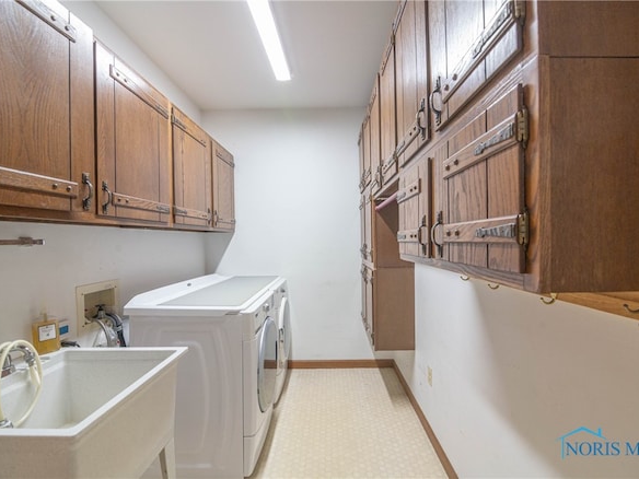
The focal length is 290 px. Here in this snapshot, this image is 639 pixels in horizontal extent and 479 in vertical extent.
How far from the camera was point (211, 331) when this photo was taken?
162 cm

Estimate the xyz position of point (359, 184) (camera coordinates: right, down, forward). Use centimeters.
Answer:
(42, -57, 301)

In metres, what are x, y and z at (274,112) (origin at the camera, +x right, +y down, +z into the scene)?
(-0.48, -1.36, 3.13)

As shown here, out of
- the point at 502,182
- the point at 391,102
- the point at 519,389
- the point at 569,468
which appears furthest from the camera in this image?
the point at 391,102

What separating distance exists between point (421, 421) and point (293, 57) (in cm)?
286

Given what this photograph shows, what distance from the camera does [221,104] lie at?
3.04m

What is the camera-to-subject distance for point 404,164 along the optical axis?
1310 millimetres

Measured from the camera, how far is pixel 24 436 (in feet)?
2.38

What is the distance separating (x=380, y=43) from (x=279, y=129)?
4.49 ft

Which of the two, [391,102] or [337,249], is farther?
[337,249]

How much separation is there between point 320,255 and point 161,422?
7.14 ft

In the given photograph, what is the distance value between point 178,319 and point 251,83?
209cm

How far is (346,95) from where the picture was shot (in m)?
2.83

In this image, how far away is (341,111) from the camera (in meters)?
3.09

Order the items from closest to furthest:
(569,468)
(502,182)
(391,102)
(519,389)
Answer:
(502,182)
(569,468)
(519,389)
(391,102)

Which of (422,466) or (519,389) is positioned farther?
(422,466)

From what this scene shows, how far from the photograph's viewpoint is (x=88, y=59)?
1246 millimetres

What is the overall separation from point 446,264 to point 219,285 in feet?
6.87

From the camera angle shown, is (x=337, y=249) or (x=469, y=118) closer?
(x=469, y=118)

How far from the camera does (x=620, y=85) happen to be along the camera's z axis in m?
0.48

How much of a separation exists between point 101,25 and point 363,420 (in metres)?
3.15

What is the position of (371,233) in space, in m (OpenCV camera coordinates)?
(0.41, -0.05, 2.29)

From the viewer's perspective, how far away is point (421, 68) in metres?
1.03
